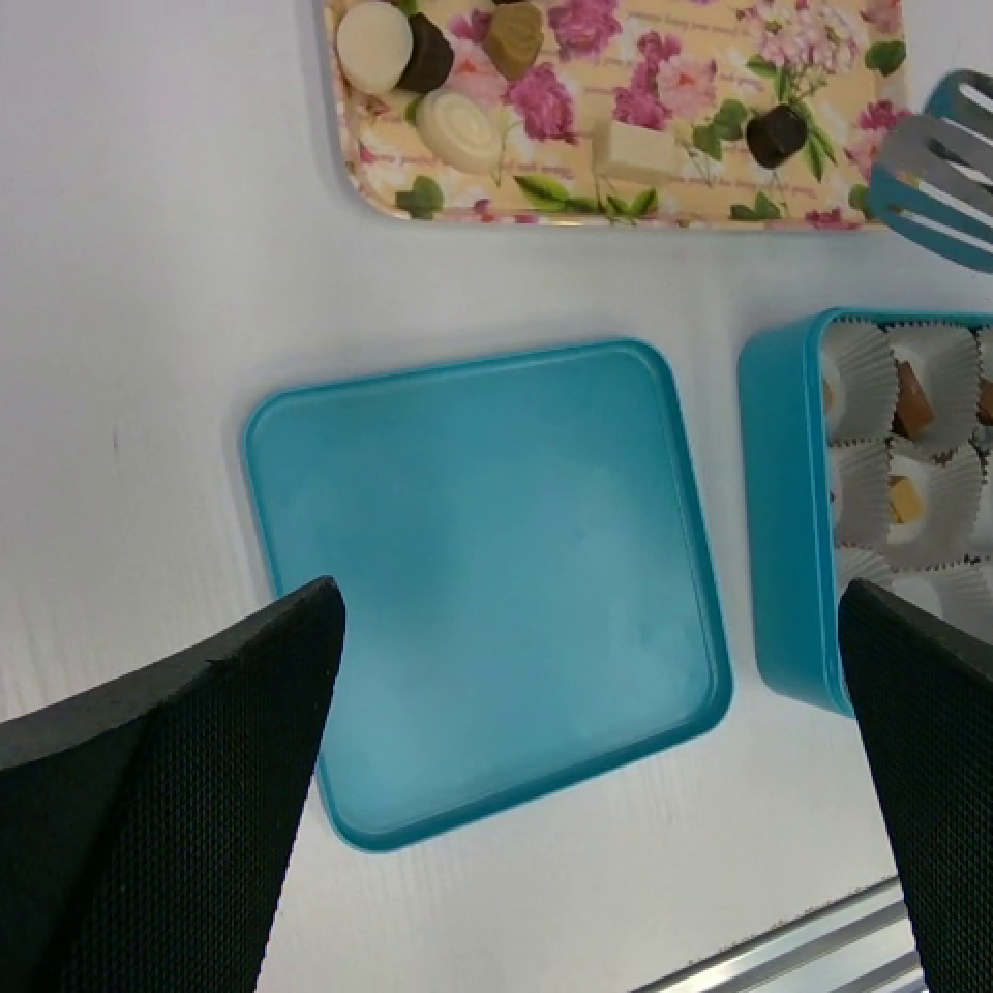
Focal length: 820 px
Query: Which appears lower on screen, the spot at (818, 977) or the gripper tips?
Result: The spot at (818, 977)
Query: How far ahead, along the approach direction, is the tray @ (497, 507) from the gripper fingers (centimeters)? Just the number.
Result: 14.0
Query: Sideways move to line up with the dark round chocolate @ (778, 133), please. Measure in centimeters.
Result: 8.9 right
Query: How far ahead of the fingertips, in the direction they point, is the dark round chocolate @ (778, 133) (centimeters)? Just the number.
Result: 30.6
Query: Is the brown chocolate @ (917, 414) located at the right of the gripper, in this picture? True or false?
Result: True
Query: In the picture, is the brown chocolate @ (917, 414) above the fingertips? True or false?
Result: True
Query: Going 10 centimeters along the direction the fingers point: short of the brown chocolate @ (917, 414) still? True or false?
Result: True
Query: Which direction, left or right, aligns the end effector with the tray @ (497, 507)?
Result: left
